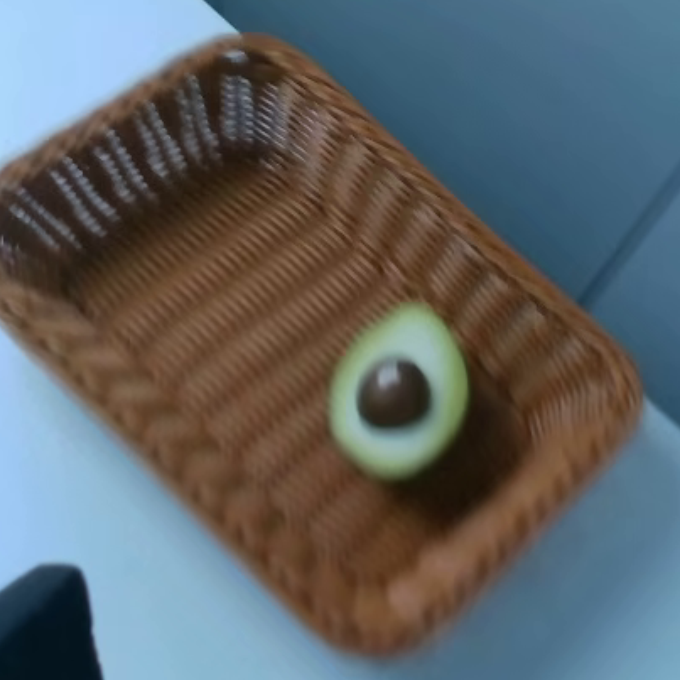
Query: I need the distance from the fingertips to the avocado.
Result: 13.4 inches.
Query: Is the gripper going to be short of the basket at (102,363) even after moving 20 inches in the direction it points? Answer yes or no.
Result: No.
